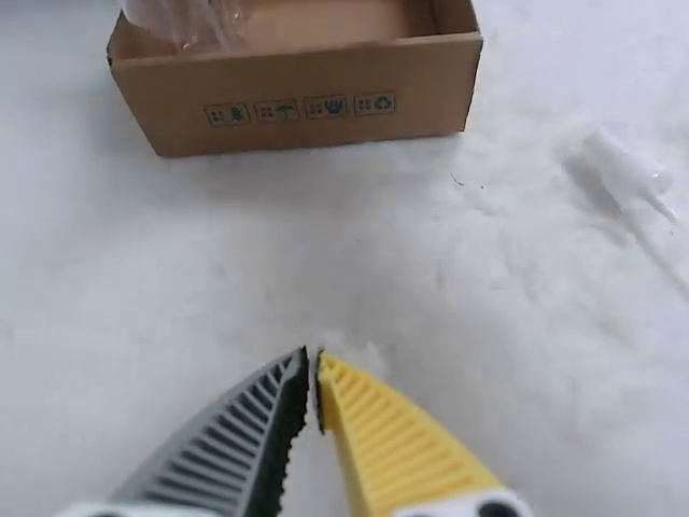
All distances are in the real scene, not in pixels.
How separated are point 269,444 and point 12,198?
0.250 m

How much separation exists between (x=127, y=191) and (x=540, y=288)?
21.4cm

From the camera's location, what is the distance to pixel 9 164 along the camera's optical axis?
0.923ft

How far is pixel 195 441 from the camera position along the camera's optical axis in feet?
0.305

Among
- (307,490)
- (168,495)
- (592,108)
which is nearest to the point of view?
(168,495)

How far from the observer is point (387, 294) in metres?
0.215

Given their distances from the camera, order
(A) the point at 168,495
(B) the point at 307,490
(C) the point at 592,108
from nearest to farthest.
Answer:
(A) the point at 168,495
(B) the point at 307,490
(C) the point at 592,108

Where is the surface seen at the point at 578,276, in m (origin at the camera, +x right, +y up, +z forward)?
(0.099, -0.007, 0.209)

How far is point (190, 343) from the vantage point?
0.215 meters

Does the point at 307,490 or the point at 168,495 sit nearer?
the point at 168,495

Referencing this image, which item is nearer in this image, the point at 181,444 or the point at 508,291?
the point at 181,444

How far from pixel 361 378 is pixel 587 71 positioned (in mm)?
249

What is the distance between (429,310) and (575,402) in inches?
2.57

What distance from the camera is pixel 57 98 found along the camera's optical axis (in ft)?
1.017

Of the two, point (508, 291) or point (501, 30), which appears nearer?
point (508, 291)

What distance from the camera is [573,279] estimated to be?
0.686 ft

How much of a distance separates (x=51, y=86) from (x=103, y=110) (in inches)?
2.01

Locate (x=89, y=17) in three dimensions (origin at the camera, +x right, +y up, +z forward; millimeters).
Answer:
(-190, 179, 360)

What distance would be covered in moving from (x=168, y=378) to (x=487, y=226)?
15.8 cm

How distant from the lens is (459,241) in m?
0.224

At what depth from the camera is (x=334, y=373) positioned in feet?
0.389

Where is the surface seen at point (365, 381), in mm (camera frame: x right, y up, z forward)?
(4, -29, 115)

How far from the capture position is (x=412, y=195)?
0.792 feet
